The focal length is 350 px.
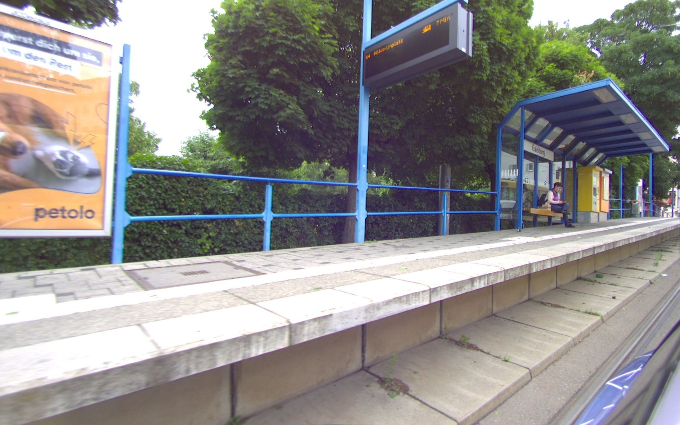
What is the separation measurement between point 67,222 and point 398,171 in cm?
885

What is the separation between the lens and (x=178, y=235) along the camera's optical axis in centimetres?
635

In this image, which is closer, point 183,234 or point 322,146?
point 183,234

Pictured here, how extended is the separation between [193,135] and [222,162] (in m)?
1.96

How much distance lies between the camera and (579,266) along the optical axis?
6.93 m

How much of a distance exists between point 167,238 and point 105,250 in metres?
0.95

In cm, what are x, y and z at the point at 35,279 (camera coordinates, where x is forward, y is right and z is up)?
(532, -455, -103)

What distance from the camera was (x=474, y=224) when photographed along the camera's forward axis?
13615 mm

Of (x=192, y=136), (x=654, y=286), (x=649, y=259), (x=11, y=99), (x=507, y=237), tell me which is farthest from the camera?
(x=192, y=136)

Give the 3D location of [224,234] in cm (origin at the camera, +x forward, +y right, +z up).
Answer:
(699, -222, -50)

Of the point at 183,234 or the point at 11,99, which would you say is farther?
the point at 183,234

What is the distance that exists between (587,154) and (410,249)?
12.7 meters

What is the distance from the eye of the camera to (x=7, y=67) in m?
2.91

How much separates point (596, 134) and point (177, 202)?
12410mm

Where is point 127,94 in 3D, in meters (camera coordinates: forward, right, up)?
(3.51, -2.08, 1.09)

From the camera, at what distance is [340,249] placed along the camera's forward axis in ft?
14.7

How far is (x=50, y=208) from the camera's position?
3.12 metres

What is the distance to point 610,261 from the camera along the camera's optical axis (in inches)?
328

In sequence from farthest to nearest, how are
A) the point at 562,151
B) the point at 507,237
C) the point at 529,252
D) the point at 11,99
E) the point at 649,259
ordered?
the point at 562,151 > the point at 649,259 > the point at 507,237 > the point at 529,252 > the point at 11,99

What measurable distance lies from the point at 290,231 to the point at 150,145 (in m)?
23.1

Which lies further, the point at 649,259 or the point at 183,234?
the point at 649,259

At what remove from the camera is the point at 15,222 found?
2953 millimetres

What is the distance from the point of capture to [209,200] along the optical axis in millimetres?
6718
